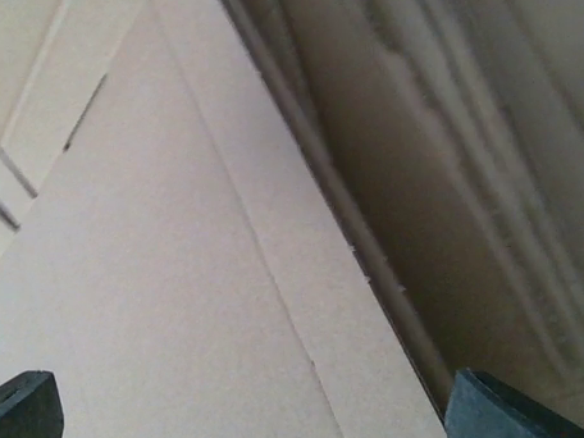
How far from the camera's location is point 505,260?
0.141 m

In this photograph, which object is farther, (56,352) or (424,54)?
(56,352)

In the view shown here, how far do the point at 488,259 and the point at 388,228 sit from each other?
3.1cm

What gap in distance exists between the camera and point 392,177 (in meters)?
0.161

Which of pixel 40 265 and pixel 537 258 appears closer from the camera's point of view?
pixel 537 258

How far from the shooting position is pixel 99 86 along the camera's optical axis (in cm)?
21.8

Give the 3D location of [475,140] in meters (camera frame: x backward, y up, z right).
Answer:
(-0.148, 0.023, 0.052)

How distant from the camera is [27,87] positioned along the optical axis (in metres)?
0.226

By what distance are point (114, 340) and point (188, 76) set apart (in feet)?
0.385

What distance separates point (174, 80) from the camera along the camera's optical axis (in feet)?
0.618

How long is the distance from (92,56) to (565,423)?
8.23 inches

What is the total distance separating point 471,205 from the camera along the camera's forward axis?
14.6 cm

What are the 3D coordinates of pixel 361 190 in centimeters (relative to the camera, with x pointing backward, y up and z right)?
(-16.8, 1.0, 2.3)

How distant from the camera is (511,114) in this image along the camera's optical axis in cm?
16.6

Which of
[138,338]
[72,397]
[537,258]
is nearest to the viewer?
[537,258]

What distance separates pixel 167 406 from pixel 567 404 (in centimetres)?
13.7

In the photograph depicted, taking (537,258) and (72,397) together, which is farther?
(72,397)

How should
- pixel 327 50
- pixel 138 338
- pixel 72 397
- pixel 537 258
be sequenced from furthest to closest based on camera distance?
pixel 72 397 → pixel 138 338 → pixel 327 50 → pixel 537 258

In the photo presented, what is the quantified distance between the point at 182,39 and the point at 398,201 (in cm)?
9.9

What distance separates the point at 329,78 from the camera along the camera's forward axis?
0.560ft

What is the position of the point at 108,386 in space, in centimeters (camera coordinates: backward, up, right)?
(-21.4, -7.4, -8.1)

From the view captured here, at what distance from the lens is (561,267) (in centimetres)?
13.9

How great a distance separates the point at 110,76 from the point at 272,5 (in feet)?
0.266
